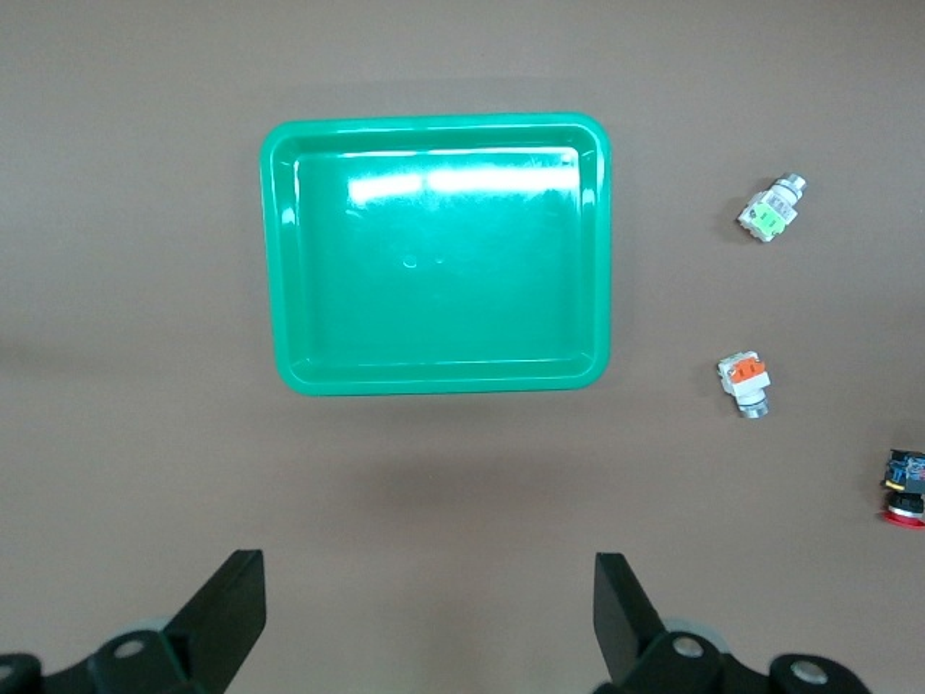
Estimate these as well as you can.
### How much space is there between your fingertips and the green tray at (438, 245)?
The gap is 43.6 cm.

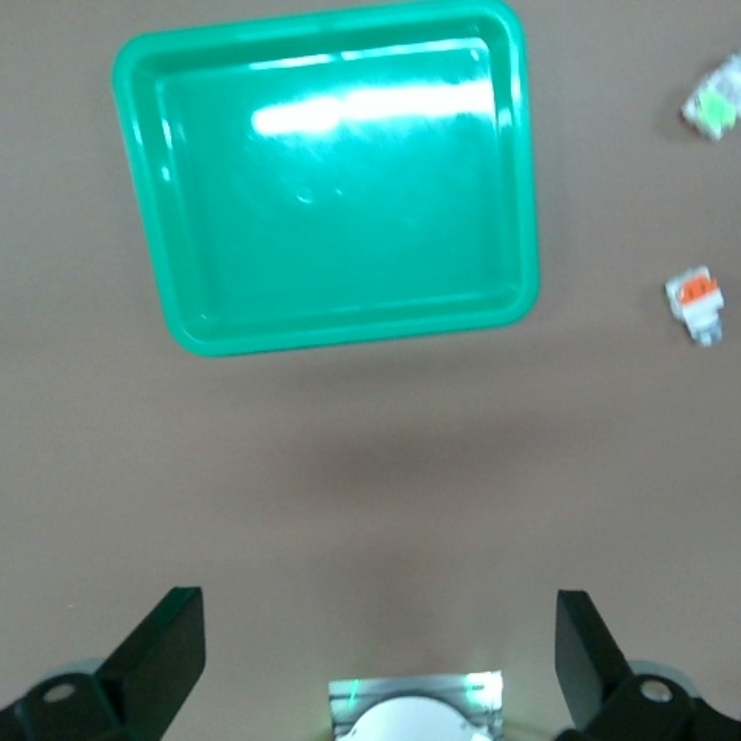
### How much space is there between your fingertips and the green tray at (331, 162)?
The gap is 43.8 cm.

